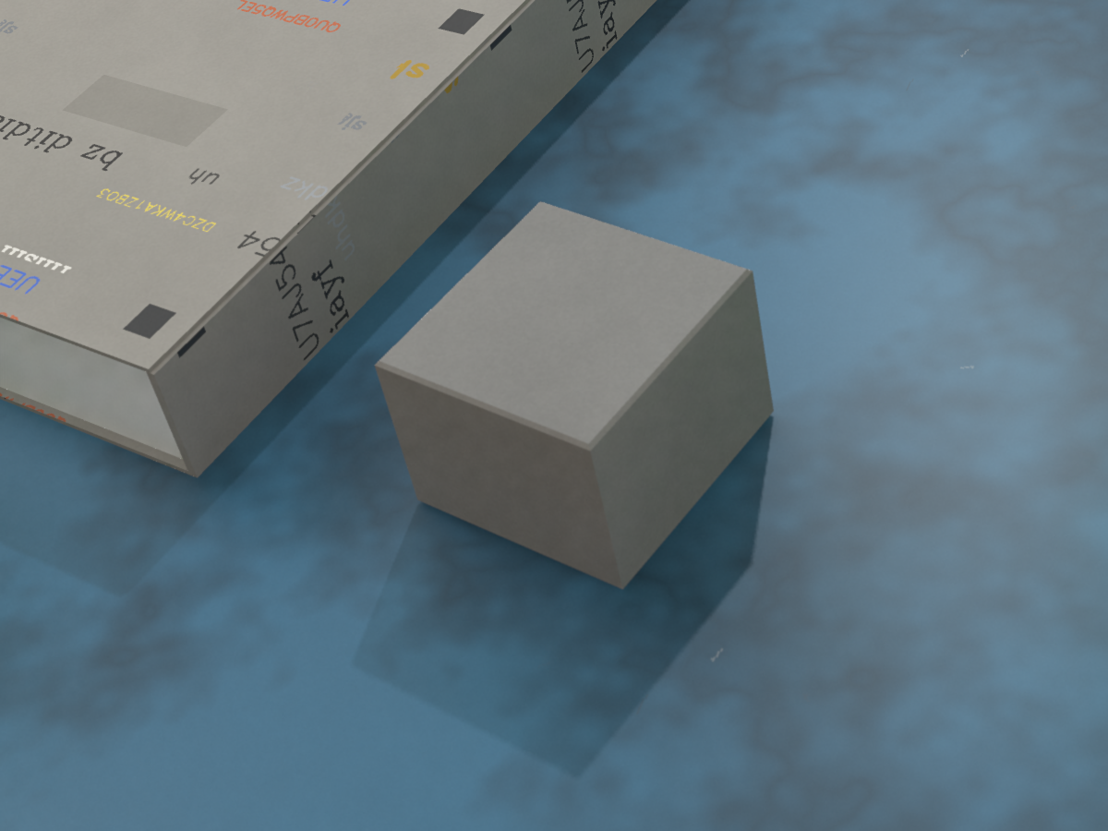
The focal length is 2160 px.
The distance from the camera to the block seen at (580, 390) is 34.9cm.
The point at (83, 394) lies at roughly 41.0cm from the camera.
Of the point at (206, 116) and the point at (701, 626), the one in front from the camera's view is the point at (701, 626).
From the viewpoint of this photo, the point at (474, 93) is 44.0cm away.
